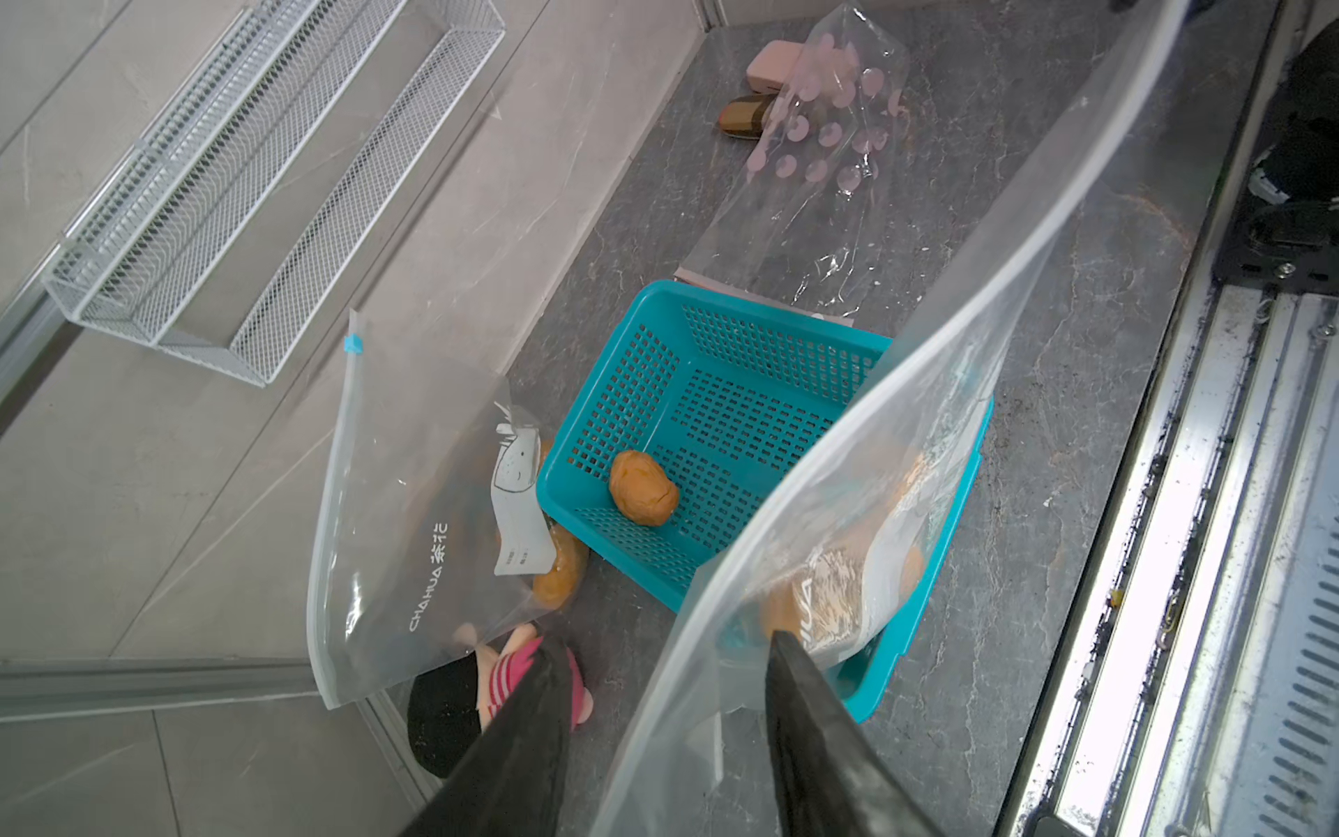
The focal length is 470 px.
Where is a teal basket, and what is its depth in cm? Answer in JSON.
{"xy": [722, 379], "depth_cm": 55.4}
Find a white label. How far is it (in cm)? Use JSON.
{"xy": [527, 553], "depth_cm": 42.3}
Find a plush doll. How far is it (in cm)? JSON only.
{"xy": [457, 695], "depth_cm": 46.3}
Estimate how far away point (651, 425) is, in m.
0.564
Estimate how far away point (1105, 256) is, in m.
0.430
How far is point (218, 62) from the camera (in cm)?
41.6
